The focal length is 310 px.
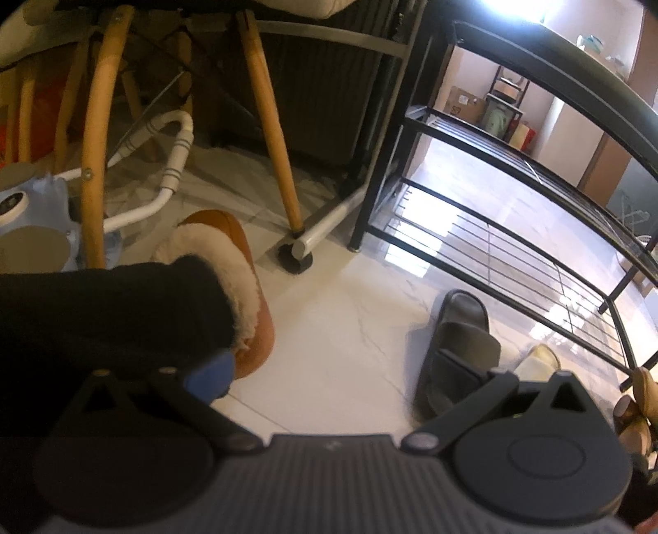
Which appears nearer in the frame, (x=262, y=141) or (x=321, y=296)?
(x=321, y=296)

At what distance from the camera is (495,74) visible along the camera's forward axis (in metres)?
2.093

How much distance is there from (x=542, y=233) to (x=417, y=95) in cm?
77.0

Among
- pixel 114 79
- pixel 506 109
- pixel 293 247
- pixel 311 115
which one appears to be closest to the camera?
pixel 114 79

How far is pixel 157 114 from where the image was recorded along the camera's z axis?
406 millimetres

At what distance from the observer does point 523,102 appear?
7.110 ft

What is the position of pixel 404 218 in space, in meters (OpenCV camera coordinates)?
(0.172, -0.145, 0.694)

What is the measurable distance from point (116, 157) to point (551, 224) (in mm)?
1538

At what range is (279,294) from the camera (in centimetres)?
45.0

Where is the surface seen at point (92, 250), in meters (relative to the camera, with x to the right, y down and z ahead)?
(-0.258, -0.032, 0.256)

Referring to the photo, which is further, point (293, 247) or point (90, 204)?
point (293, 247)

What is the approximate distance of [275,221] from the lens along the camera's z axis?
57.7cm

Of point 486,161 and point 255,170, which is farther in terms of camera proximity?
point 255,170

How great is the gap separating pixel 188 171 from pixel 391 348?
1.992ft

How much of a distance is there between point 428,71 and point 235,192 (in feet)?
1.634

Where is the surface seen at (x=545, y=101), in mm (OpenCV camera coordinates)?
(2062, -1726, 2015)

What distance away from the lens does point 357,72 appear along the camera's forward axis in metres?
0.504

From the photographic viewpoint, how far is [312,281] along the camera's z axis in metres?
0.485

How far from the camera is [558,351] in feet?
1.625

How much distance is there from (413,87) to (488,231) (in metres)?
0.534

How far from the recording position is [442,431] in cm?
6.3

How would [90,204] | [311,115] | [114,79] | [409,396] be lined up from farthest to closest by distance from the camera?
[311,115] > [409,396] > [90,204] > [114,79]

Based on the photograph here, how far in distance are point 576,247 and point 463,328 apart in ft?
3.601
